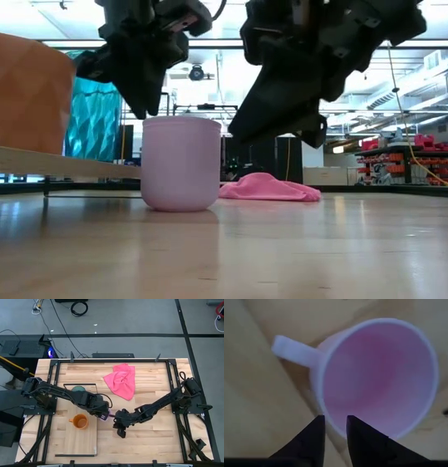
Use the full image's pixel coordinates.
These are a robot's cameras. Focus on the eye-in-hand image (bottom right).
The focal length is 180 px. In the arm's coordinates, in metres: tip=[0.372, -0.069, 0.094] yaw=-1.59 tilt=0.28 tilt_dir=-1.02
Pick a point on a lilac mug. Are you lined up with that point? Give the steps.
Lilac mug: at (379, 376)
Spot straight below the gripper: (308, 393)
Gap right in the image ≈ 0.070 m
Gap up in the image ≈ 0.022 m
Image right, in the arm's axes = (cos(yaw), sin(yaw)) = (cos(-1.59), sin(-1.59)) = (-0.019, -1.000)
Image up, in the arm's axes = (-sin(yaw), cos(yaw)) = (1.000, -0.019)
Move = gap right × image right + gap up × image up = 0.070 × (-0.019, -1.000) + 0.022 × (1.000, -0.019) = (0.021, -0.070) m
Goal = tip + move = (0.372, -0.069) + (0.021, -0.070) = (0.393, -0.139) m
Distance to move = √(0.021² + (-0.070)²) = 0.073 m
Lined up (within 0.02 m)? 0.073 ≥ 0.02, so no
